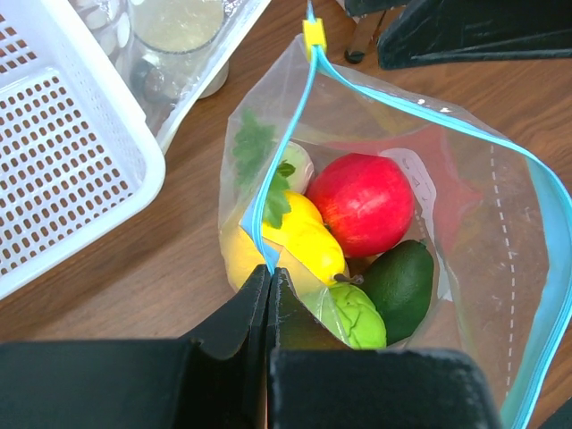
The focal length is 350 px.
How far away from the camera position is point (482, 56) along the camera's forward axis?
13.0 cm

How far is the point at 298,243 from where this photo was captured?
205mm

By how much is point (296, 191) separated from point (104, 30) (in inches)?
9.43

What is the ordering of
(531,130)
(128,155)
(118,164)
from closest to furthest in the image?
(128,155) < (118,164) < (531,130)

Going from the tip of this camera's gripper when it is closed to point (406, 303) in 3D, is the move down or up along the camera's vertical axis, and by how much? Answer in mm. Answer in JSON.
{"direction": "down", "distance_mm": 35}

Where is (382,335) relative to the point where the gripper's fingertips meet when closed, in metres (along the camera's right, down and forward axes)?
(0.065, 0.049, 0.066)

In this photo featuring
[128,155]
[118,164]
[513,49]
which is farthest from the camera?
[118,164]

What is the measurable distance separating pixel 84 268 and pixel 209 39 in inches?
9.64

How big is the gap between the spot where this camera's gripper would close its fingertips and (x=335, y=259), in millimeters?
63

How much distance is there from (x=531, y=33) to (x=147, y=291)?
343mm

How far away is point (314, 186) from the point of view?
25.2 cm

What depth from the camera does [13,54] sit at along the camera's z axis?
1.132 feet

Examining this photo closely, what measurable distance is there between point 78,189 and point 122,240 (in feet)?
0.224

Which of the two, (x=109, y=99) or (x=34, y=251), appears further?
(x=34, y=251)

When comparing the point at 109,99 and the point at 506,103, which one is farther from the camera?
the point at 506,103

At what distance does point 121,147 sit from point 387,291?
26.1cm

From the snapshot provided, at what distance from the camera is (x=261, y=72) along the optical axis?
40.3cm

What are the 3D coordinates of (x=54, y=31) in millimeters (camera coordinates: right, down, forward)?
(-205, -160, 298)

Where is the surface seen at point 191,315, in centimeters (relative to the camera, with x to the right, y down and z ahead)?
(-9.8, 9.6, 33.9)

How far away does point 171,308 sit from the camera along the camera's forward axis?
33.8 cm

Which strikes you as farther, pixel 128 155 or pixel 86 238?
pixel 128 155

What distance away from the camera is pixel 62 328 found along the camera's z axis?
324 millimetres

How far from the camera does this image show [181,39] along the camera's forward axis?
297mm

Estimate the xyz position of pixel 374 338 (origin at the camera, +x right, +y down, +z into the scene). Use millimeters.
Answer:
(49, 73, 209)

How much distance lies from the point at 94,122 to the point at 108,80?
10.6 centimetres

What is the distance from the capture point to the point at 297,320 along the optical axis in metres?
0.089

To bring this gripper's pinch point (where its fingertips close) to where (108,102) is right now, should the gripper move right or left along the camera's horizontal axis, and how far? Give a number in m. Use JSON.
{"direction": "left", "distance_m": 0.138}
